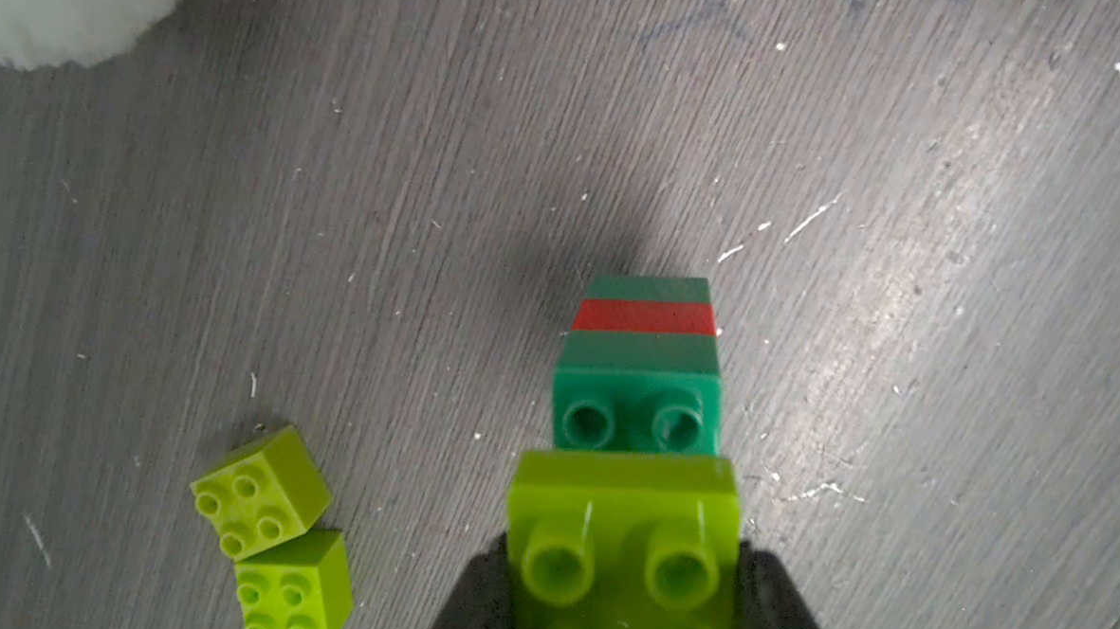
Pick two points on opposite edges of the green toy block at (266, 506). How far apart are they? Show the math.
Actual size: about 3.3 cm
Opposite edges: (237, 451), (284, 539)
Size in the image = sqrt((284 - 237)^2 + (539 - 451)^2) = 100 px
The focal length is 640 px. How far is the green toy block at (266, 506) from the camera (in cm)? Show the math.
Depth = focal length * actual size / size in the image = 640 * 3.3 / 100 = 21.1 cm
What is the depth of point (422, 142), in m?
0.207
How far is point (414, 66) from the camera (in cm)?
20.2
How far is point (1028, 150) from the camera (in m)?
0.192
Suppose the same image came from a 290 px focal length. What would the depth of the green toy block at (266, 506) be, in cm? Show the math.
Depth = focal length * actual size / size in the image = 290 * 3.3 / 100 = 9.6 cm
